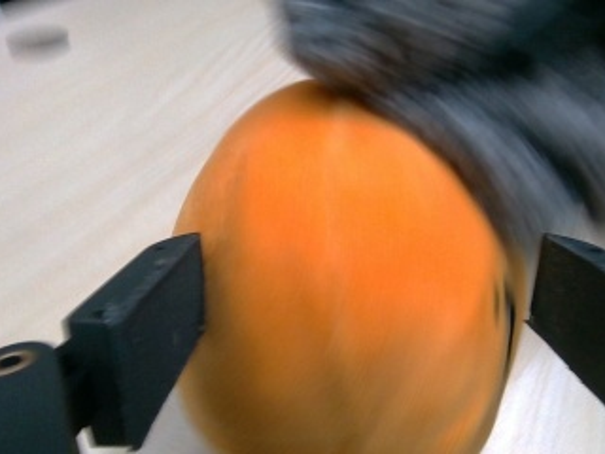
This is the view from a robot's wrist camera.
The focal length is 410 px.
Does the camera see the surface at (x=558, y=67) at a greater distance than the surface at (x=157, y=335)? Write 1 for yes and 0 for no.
1
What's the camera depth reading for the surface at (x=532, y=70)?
0.096 m.
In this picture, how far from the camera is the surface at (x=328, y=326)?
0.093 m.
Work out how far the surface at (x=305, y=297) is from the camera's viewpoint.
0.094 m.
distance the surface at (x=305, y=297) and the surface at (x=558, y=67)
0.084 m.
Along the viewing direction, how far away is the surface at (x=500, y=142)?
0.096 m.
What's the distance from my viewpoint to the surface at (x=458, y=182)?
0.103 m.
